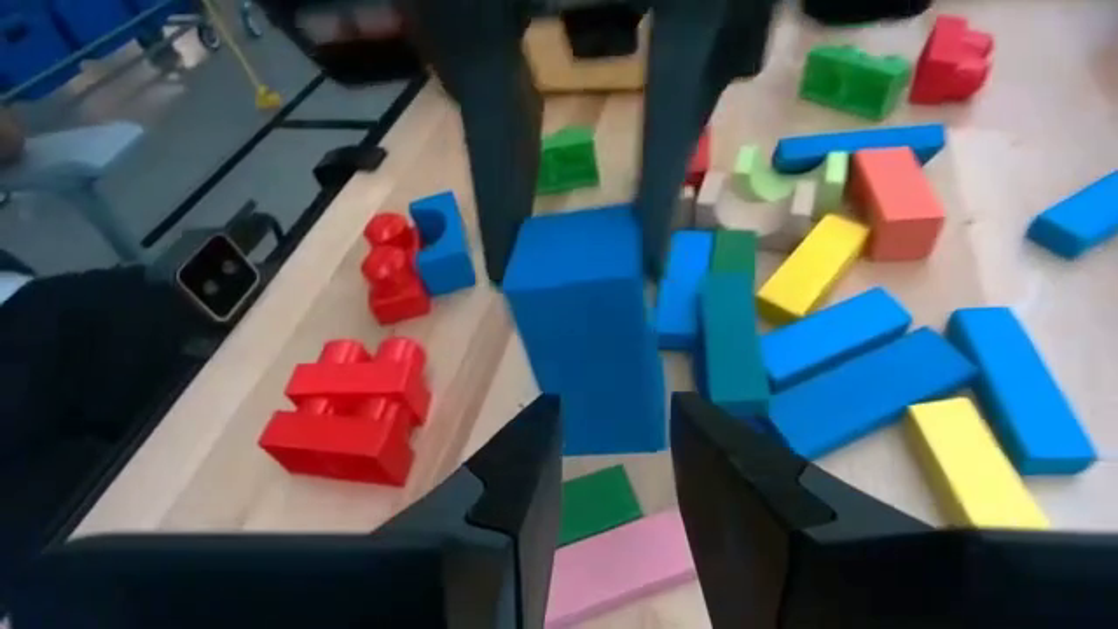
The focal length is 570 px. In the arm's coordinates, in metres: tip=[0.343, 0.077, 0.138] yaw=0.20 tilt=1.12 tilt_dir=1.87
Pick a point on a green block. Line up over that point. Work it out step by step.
Green block: pixel (600, 498)
Spot straight below the gripper: (665, 624)
Offset right in the image: about -0.020 m
Offset up in the image: about 0.045 m
Image right, in the arm's axes = (cos(yaw), sin(yaw)) = (cos(0.20), sin(0.20)) = (0.980, 0.199)
Image up, in the arm's axes = (-sin(yaw), cos(yaw)) = (-0.199, 0.980)
Move = offset right * image right + offset up * image up = -0.020 * (0.980, 0.199) + 0.045 * (-0.199, 0.980) = (-0.029, 0.040) m
Target = tip + move = (0.343, 0.077) + (-0.029, 0.040) = (0.314, 0.117) m
Distance to move = sqrt((-0.029)^2 + 0.040^2) = 0.049 m
Lined up already (within 0.02 m)? 0.049 >= 0.02, so no
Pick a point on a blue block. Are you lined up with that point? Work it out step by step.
Blue block: pixel (1026, 409)
Spot straight below the gripper: (665, 624)
Offset right in the image: about 0.153 m
Offset up in the image: about 0.067 m
Image right, in the arm's axes = (cos(yaw), sin(yaw)) = (cos(0.20), sin(0.20)) = (0.980, 0.199)
Image up, in the arm's axes = (-sin(yaw), cos(yaw)) = (-0.199, 0.980)
Move = offset right * image right + offset up * image up = 0.153 * (0.980, 0.199) + 0.067 * (-0.199, 0.980) = (0.137, 0.096) m
Target = tip + move = (0.343, 0.077) + (0.137, 0.096) = (0.480, 0.173) m
Distance to move = sqrt(0.137^2 + 0.096^2) = 0.167 m
Lined up (within 0.02 m)? 0.167 >= 0.02, so no
